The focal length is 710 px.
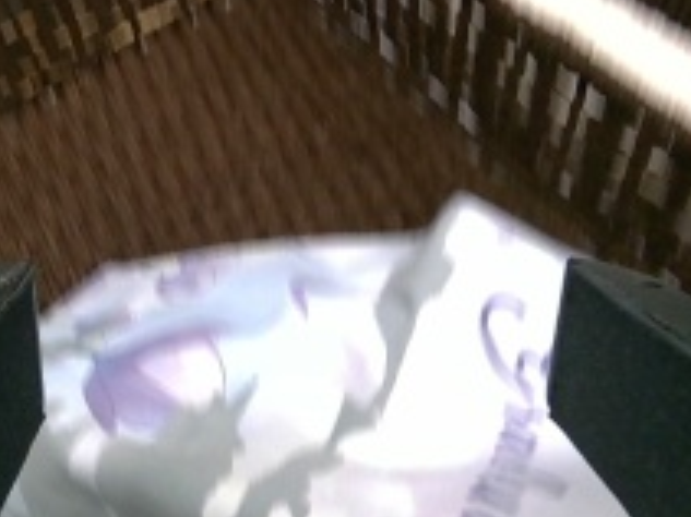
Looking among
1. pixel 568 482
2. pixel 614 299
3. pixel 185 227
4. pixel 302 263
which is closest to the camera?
pixel 614 299

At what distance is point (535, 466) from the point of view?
13.0 cm

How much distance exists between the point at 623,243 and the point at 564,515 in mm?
145

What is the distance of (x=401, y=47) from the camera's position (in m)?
0.289

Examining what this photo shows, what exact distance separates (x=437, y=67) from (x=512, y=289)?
127mm

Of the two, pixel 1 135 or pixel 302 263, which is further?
pixel 1 135

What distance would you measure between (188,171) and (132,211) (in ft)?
0.090

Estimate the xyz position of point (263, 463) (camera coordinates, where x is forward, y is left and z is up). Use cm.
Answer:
(12.4, 1.5, -3.6)

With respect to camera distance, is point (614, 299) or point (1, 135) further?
point (1, 135)

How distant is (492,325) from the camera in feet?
0.561

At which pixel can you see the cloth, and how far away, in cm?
(312, 443), 13.3 cm

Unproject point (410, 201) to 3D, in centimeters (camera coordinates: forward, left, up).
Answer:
(26.7, -2.2, 2.1)

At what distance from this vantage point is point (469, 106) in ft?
0.896

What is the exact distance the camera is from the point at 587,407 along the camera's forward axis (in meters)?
0.096

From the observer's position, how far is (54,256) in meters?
0.260

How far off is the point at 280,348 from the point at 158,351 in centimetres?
2.7

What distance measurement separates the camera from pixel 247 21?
1.059 feet

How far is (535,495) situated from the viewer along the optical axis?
0.396ft
